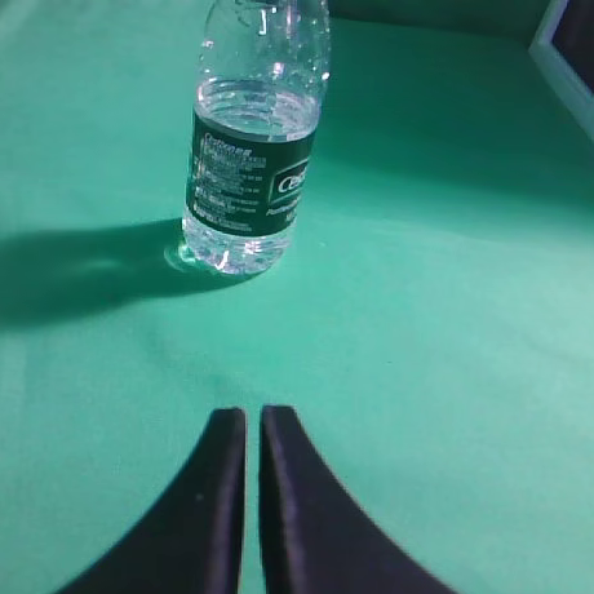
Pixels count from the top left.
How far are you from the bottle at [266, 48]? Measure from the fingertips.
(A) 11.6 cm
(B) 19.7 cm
(B) 19.7 cm
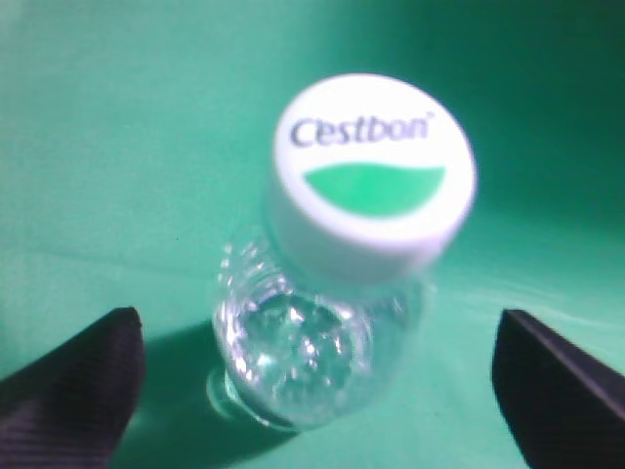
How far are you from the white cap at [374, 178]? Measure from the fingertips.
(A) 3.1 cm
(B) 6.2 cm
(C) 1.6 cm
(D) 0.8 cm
(B) 6.2 cm
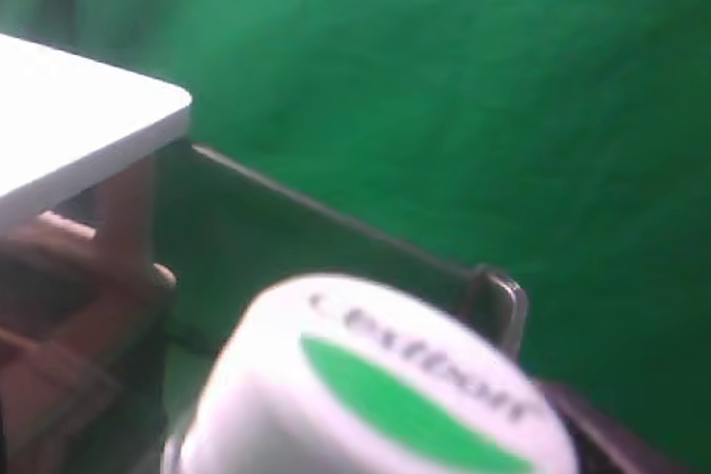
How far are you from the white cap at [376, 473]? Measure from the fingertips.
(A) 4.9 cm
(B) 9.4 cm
(A) 4.9 cm
